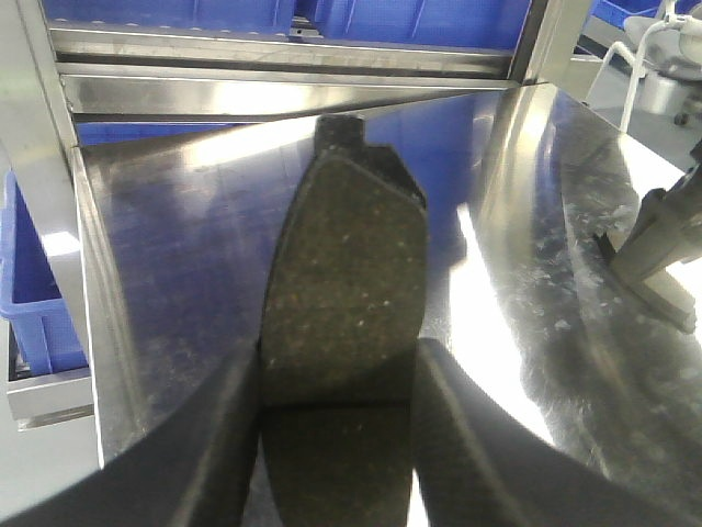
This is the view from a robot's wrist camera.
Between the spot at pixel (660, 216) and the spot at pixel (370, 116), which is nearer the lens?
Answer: spot at pixel (660, 216)
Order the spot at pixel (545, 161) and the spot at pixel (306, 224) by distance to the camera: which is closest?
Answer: spot at pixel (306, 224)
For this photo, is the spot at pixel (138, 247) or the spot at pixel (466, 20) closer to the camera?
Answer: spot at pixel (138, 247)
